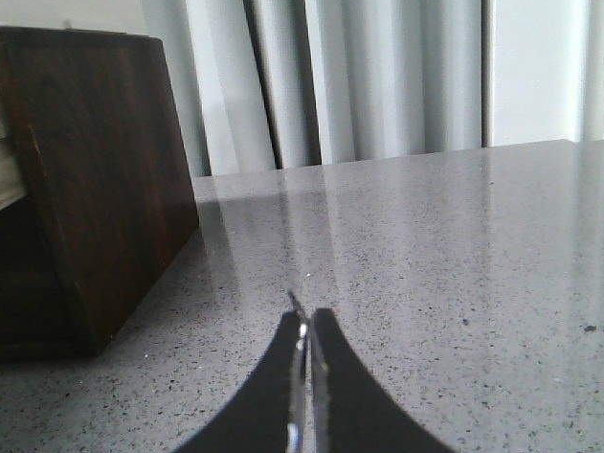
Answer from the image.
The estimated depth of point (177, 329) from the camera is 0.336m.
In this photo, of point (195, 110) and point (377, 265), the one closer to the camera is point (377, 265).
The distance between the lens and point (115, 78) is 0.366m.
